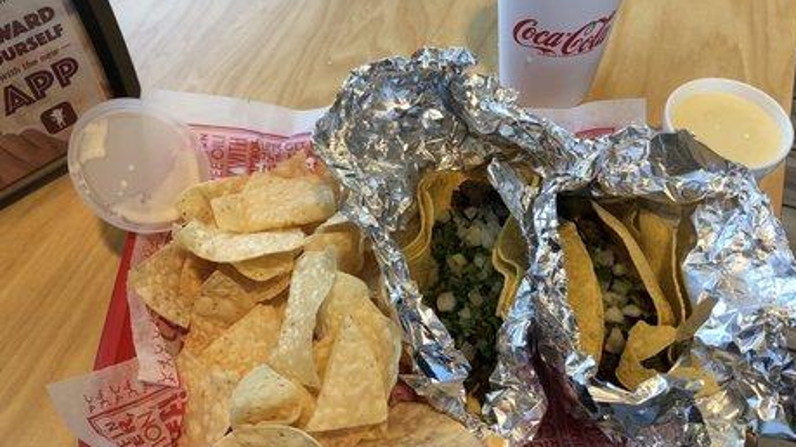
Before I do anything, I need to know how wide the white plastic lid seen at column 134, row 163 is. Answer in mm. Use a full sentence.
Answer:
The true width of the white plastic lid seen at column 134, row 163 is 83 millimetres.
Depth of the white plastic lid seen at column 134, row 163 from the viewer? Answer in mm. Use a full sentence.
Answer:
The white plastic lid seen at column 134, row 163 has a depth from the camera of 715 millimetres.
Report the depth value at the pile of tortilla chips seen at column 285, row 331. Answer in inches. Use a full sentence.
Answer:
Seen from the camera, the pile of tortilla chips seen at column 285, row 331 lies at a depth of 25.3 inches.
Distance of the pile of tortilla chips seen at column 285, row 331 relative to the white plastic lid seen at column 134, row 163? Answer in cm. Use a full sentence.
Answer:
The 3D distance between the white plastic lid seen at column 134, row 163 and the pile of tortilla chips seen at column 285, row 331 comes to 15.8 centimetres.
